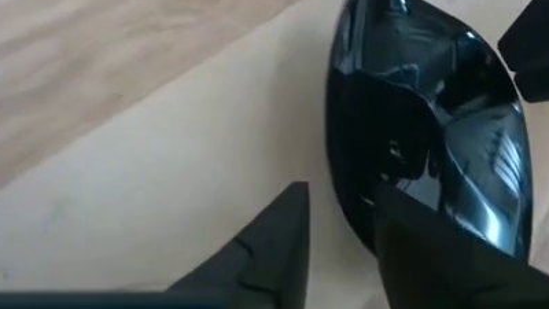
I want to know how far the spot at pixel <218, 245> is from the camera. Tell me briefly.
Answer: 0.122 metres or so.
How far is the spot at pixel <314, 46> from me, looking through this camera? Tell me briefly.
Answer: 0.149 metres or so.
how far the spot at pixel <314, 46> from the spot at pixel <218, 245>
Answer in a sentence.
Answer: It's about 0.072 metres.
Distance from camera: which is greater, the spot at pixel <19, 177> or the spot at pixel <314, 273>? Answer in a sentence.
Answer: The spot at pixel <314, 273> is farther.
